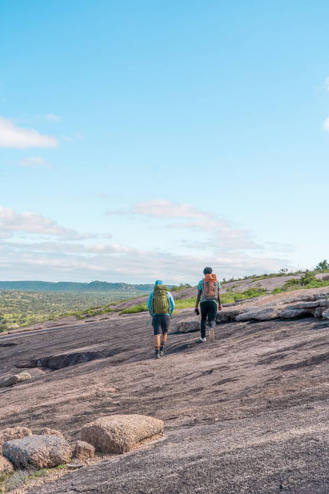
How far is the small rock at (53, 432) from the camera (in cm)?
728.1
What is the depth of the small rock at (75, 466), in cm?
624.2
